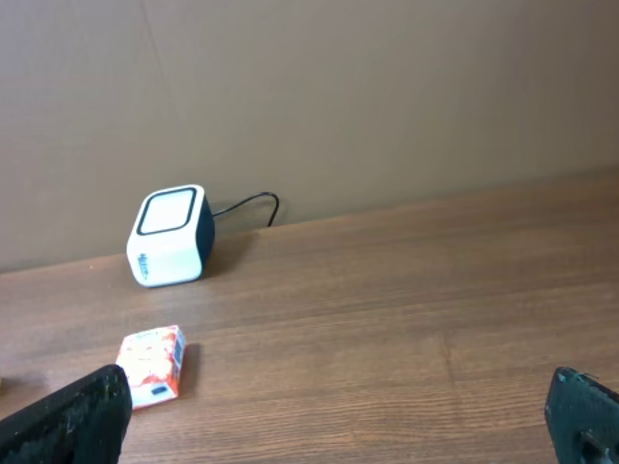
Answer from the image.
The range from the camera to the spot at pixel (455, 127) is 578 mm.
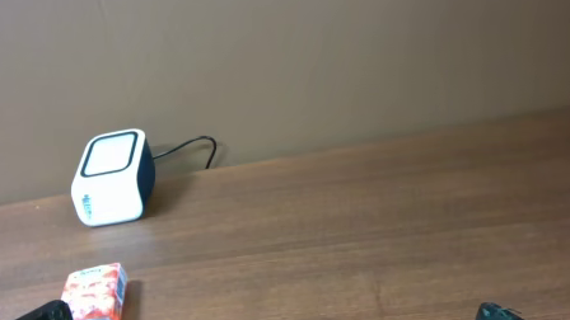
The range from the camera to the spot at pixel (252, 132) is 635 mm.
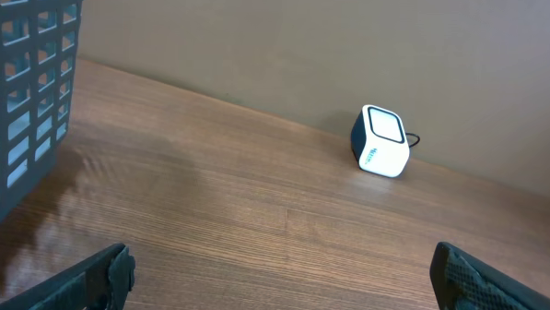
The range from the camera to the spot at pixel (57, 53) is 256 mm.
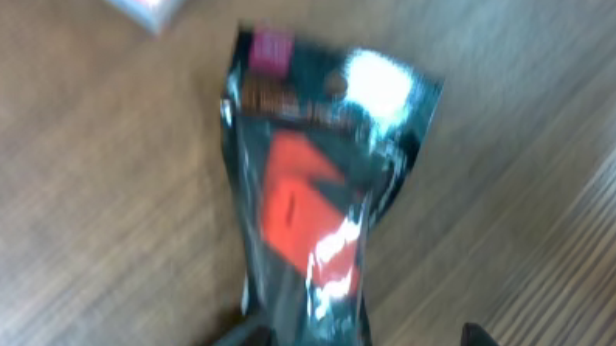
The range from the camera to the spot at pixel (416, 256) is 207 mm.
